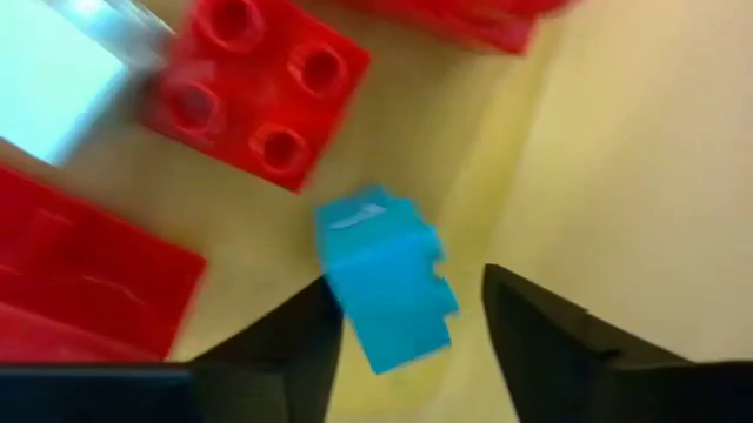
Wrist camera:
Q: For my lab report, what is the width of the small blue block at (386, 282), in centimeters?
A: 2.4cm
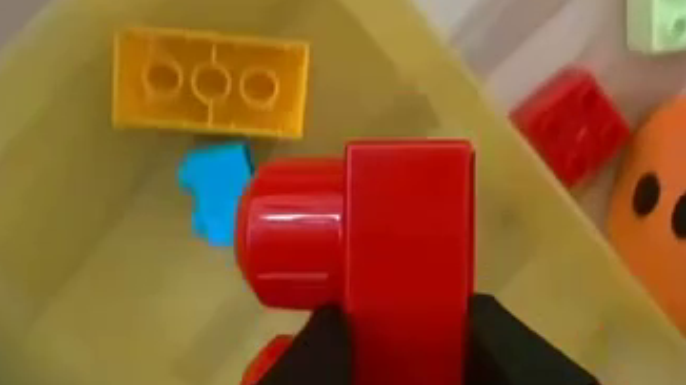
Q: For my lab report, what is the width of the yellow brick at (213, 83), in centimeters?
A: 3.4cm
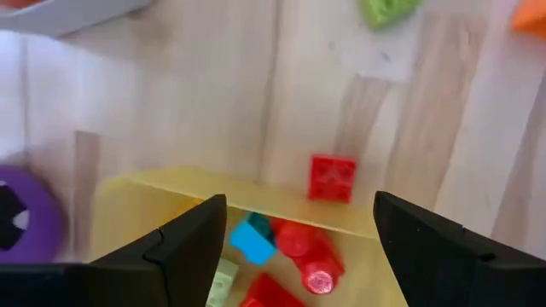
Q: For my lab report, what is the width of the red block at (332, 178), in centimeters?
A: 3.3cm
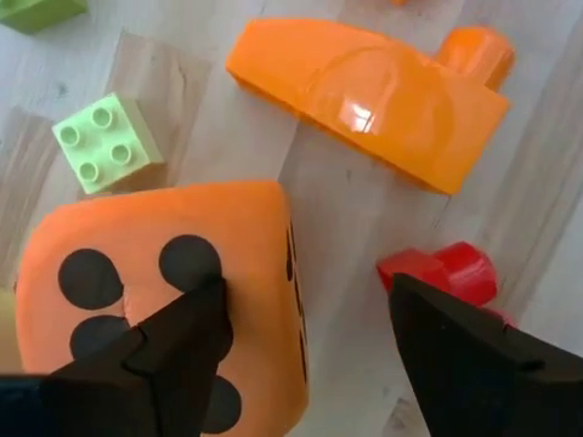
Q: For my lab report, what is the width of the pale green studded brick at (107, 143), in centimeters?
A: 3.4cm
